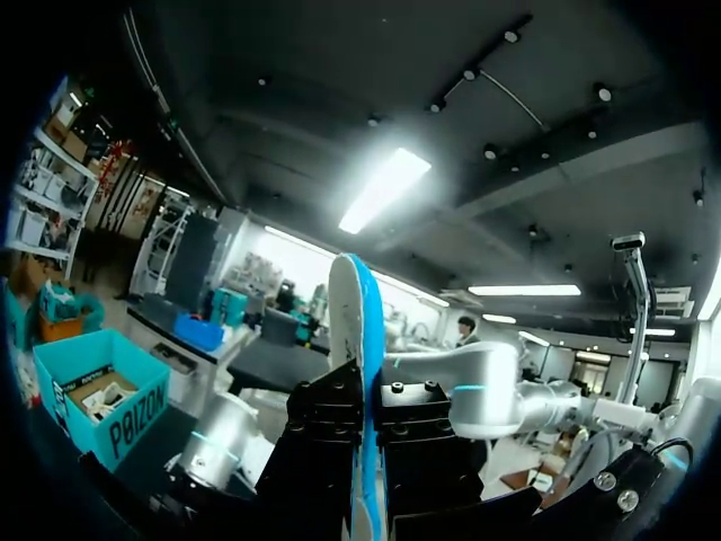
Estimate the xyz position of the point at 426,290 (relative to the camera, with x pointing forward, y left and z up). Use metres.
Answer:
(4.940, -1.257, -0.284)

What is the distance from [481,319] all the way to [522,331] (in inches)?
53.41

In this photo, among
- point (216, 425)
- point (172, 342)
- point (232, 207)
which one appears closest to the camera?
point (216, 425)

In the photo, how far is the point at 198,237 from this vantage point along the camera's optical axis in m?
1.515

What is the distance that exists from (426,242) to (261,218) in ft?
11.276

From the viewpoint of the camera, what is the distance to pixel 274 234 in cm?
494.3

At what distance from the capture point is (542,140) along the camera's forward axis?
4.702ft

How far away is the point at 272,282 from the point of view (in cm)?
468.1

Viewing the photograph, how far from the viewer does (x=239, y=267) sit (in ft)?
14.978

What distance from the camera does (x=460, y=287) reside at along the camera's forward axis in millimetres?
4949

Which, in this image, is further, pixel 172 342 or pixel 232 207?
pixel 232 207

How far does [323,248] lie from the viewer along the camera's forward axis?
16.114ft

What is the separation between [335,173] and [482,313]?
460.1cm

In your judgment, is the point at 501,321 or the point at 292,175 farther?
the point at 501,321

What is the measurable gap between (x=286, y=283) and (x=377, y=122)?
3.516 metres

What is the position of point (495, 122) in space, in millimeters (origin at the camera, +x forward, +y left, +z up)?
(1581, -1152, 1389)

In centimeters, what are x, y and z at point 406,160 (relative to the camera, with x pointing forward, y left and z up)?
(188.4, -34.1, 101.0)

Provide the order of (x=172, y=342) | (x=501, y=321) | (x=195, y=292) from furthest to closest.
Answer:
(x=501, y=321), (x=195, y=292), (x=172, y=342)

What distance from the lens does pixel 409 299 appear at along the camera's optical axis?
16.477ft

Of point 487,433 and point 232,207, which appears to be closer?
point 487,433

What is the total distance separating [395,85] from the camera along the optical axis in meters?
1.629

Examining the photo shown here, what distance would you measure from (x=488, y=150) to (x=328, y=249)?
143.99 inches

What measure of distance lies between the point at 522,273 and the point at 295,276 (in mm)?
4494
